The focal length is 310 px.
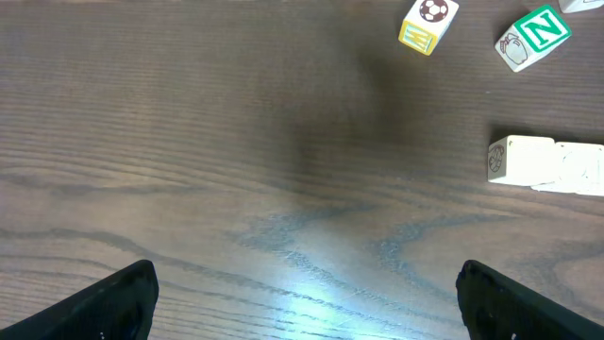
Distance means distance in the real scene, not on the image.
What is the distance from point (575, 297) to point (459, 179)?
11.2cm

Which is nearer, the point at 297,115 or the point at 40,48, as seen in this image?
the point at 297,115

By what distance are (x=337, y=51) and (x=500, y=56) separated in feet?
0.436

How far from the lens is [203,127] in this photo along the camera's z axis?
0.275 metres

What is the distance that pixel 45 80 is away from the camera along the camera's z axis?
30.7 cm

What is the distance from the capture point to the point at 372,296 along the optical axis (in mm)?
235

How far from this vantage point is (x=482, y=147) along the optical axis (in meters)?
0.239

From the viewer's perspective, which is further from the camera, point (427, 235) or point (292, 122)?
point (292, 122)

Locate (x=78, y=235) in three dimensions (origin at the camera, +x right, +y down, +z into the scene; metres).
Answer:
(-0.206, 0.059, 0.277)

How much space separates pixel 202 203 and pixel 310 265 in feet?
0.347

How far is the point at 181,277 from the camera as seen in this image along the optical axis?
0.258m

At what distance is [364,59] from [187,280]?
0.240 meters

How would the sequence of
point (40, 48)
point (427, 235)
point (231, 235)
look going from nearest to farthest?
point (427, 235) → point (231, 235) → point (40, 48)

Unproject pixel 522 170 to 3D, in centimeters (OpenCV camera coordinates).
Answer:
(14.7, 0.0, 20.5)

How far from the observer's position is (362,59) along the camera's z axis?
264 millimetres

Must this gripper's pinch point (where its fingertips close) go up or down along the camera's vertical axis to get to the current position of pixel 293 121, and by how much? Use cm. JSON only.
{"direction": "up", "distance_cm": 7.6}

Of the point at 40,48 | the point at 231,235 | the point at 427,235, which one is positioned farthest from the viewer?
the point at 40,48

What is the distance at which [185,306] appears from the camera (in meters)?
0.254

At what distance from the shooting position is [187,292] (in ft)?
0.839

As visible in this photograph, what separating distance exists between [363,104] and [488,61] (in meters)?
0.106

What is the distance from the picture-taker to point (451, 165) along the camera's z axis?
0.789ft

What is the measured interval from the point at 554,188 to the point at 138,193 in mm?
334

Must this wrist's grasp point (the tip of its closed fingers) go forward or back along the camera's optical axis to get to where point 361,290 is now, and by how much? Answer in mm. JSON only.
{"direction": "forward", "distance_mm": 141}

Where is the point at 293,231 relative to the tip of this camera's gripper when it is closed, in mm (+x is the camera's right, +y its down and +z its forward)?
(-7, 16, 155)

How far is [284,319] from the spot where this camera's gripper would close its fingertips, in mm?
169

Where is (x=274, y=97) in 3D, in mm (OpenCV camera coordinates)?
(-26, -64, 270)

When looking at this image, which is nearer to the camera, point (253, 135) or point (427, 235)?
point (427, 235)
